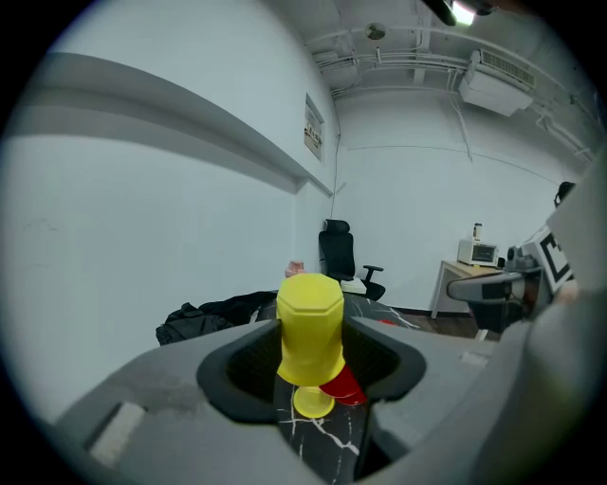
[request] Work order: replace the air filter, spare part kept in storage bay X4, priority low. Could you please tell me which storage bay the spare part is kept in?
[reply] Storage bay X4.
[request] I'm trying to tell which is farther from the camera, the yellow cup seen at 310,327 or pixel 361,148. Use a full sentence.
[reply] From the camera's viewpoint, the farther of the yellow cup seen at 310,327 and pixel 361,148 is pixel 361,148.
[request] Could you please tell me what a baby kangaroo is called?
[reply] A baby kangaroo is called a joey.
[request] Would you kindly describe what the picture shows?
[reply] A gripper holds a yellow cup-like object above a dark marbled surface in a white-walled room, with a black office chair and a small white oven in the background.
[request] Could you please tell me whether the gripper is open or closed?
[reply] The gripper is closed around an object.
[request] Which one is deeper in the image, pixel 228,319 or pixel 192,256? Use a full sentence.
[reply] Between pixel 192,256 and pixel 228,319, the one lying at greater depth is pixel 192,256.
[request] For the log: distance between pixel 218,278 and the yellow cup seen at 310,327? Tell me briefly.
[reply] Straight-line distance, pixel 218,278 to the yellow cup seen at 310,327: 68.6cm.
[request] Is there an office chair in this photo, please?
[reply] Yes, there is a black office chair in the background.
